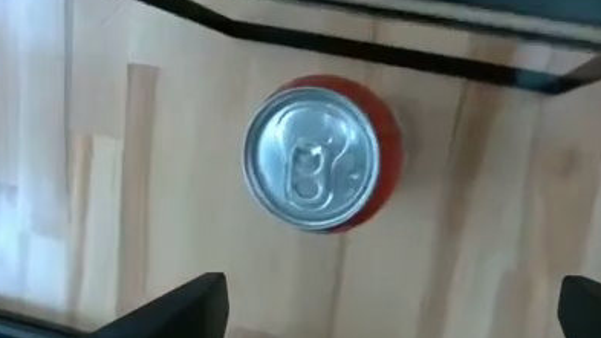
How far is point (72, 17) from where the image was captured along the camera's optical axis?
365 mm

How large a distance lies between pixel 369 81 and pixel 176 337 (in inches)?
9.62

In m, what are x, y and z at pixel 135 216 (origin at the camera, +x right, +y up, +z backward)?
(-0.117, -0.035, -0.366)

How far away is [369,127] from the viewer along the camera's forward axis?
18.4 centimetres

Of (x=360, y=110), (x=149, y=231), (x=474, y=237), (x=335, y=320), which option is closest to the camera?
(x=360, y=110)

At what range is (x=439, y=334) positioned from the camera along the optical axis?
0.30 meters

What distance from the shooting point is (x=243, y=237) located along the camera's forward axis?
341 millimetres

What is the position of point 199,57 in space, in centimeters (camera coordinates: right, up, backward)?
(-6.5, 7.2, -33.8)

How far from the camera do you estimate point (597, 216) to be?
0.27 m

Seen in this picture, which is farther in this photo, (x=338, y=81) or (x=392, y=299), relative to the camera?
(x=392, y=299)

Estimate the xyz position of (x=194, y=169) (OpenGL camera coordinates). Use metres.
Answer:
(-0.071, -0.001, -0.347)

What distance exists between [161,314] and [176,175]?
27.6cm

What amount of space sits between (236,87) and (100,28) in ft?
0.35

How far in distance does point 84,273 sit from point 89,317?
0.116 feet

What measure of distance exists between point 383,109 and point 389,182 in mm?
30

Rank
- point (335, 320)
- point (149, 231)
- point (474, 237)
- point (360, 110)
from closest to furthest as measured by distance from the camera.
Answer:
1. point (360, 110)
2. point (474, 237)
3. point (335, 320)
4. point (149, 231)

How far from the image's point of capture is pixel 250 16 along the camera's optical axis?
32.4cm

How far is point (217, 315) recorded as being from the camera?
0.330 ft

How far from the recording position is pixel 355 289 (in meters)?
0.32

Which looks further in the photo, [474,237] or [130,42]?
[130,42]

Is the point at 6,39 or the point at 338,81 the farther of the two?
the point at 6,39

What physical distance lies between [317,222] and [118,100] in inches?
8.75

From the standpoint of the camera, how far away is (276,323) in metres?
0.34
